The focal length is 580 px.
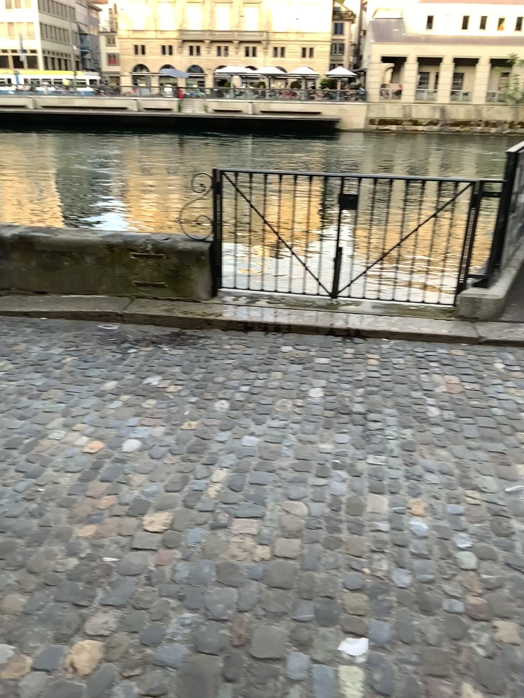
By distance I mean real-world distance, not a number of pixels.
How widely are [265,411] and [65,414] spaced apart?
41.9 inches

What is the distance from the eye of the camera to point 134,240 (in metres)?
4.77

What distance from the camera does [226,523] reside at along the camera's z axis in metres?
2.27

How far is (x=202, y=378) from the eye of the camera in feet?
11.8

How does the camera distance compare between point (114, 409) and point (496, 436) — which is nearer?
point (496, 436)

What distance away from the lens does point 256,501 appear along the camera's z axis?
240 centimetres

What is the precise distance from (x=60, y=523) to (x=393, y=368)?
7.46 feet

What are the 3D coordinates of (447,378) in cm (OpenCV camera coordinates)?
(114, 20, 359)

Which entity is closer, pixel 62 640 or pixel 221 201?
pixel 62 640

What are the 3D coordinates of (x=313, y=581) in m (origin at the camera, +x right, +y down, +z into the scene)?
(0.17, 0.80, 1.98)

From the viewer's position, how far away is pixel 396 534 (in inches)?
87.3

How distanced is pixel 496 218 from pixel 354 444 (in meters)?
2.50

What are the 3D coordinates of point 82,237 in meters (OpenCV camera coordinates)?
(-1.50, -0.91, 4.82)

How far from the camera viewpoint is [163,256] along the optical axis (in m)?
4.77

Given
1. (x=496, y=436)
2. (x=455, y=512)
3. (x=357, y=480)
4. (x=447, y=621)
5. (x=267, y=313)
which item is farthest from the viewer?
(x=267, y=313)

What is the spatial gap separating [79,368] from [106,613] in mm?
2110

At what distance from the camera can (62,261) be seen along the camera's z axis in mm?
4867

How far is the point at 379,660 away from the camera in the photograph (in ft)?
5.54

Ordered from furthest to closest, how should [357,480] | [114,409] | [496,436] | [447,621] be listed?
[114,409], [496,436], [357,480], [447,621]

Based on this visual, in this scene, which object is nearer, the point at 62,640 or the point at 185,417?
the point at 62,640

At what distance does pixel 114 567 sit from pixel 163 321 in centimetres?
271

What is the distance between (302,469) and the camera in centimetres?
264

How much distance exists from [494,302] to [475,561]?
2.83 meters
